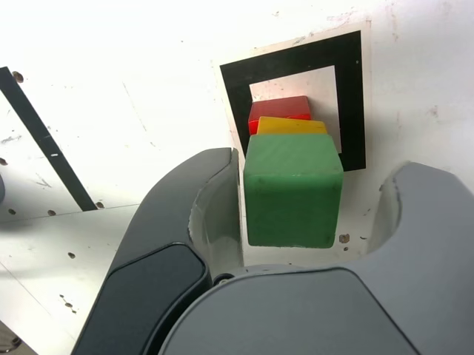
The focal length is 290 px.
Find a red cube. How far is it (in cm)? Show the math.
Position in the image: (289, 107)
Edges: (249, 119), (308, 104)
Size in pixels = sqrt((308 - 249)^2 + (119 - 104)^2) = 61 px
Physical size ≈ 4.3 cm
Distance from the camera = focal length * physical size / size in pixels = 290 * 4.3 / 61 = 20.4 cm
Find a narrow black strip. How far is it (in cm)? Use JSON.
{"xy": [20, 103], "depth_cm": 25.0}
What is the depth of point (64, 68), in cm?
22.8
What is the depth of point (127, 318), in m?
0.059
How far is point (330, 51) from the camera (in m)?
0.196
